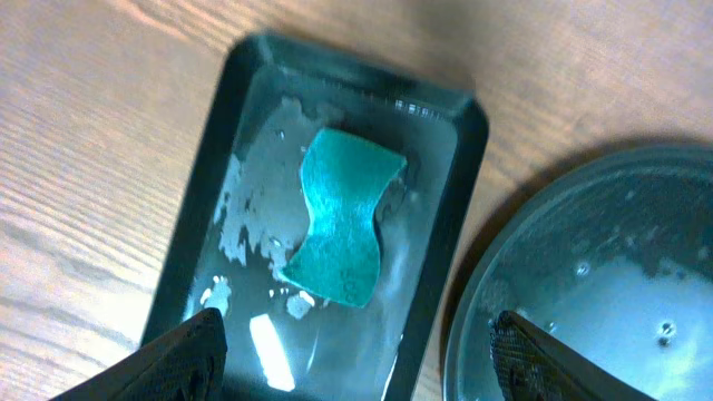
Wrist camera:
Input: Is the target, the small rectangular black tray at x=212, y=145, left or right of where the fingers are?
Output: left
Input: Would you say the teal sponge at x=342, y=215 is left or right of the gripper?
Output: left
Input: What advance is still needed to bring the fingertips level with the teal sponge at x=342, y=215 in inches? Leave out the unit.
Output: 6.1
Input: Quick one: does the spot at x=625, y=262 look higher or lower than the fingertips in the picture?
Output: higher
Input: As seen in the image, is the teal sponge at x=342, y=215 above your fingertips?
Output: yes
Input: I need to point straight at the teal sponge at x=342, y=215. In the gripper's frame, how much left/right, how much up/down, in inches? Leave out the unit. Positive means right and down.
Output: -0.5, 1.9
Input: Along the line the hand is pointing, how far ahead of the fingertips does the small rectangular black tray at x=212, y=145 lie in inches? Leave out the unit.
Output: 7.0
